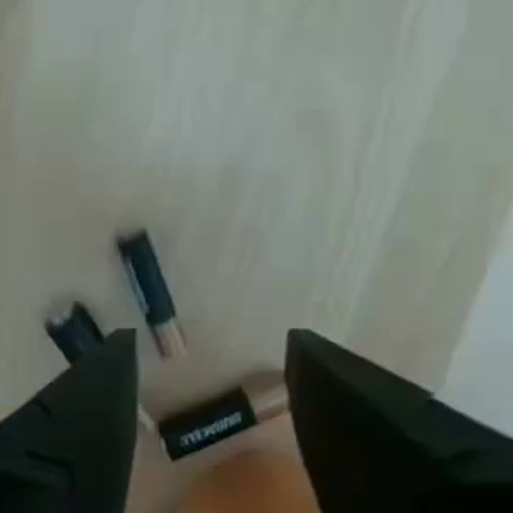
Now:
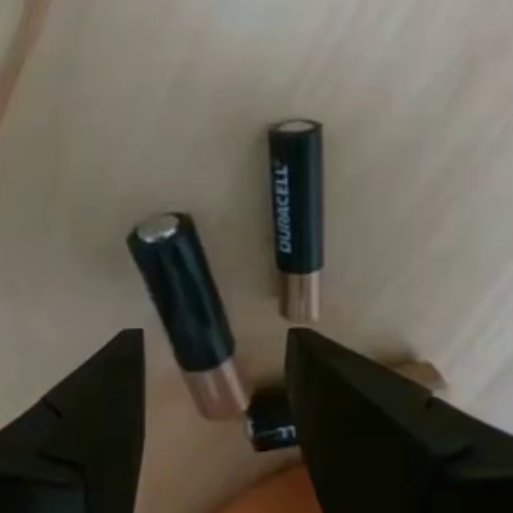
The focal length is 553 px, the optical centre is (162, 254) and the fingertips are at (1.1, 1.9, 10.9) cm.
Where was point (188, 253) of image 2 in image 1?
[84, 326]
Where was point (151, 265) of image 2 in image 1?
[63, 341]
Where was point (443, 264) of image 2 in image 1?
[264, 305]
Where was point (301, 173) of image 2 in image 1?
[140, 261]
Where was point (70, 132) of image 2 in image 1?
out of view
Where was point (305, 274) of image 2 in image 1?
[164, 323]
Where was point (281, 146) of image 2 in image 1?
[123, 247]
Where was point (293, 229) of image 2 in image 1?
[146, 296]
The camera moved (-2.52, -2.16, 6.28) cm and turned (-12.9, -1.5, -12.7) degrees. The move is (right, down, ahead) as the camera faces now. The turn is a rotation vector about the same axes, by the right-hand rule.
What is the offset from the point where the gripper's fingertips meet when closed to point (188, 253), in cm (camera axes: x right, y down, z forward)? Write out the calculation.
Same point in image 1: (84, 326)
Lens distortion: small
With the camera's turn undone = (84, 326) rotated by (12.9, 1.5, 12.7) degrees = (99, 185)
Parallax in x = 99 - 188 = -89 px
Pixels from centre = 99 - 162 = -63 px
Depth = (focal length · move right - pixels from centre · move ahead) / parallax = (553 · (-2.52) - (-63) · 6.28) / (-89) = (-1393.56 - (-395.64)) / (-89) = -997.92 / (-89) = 11.2 cm
Right of the camera = (x - centre x) · depth / focal length = (188 - 162) · 11.2 / 553 = 0.5 cm
Down from the camera = (y - centre y) · depth / focal length = (253 - 254) · 11.2 / 553 = 0.0 cm
From the fingertips = (right, down, depth) - fingertips = (0.5, 0.0, 11.2) - (1.1, 1.9, 10.9) = (-0.6, -1.9, 0.3) cm
Would closing now pinch that exact spot? maybe
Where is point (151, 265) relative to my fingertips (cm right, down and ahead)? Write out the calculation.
Same point in image 1: (63, 341)
Lens distortion: small
With the camera's turn undone = (63, 341) rotated by (12.9, 1.5, 12.7) degrees = (76, 195)
Parallax in x = 76 - 151 = -75 px
Pixels from centre = 76 - 162 = -86 px
Depth = (focal length · move right - pixels from centre · move ahead) / parallax = (553 · (-2.52) - (-86) · 6.28) / (-75) = (-1393.56 - (-540.08)) / (-75) = -853.48 / (-75) = 11.4 cm
Right of the camera = (x - centre x) · depth / focal length = (151 - 162) · 11.4 / 553 = -0.2 cm
Down from the camera = (y - centre y) · depth / focal length = (265 - 254) · 11.4 / 553 = 0.2 cm
From the fingertips = (right, down, depth) - fingertips = (-0.2, 0.2, 11.4) - (1.1, 1.9, 10.9) = (-1.3, -1.7, 0.5) cm
Would closing now pinch that exact spot? maybe
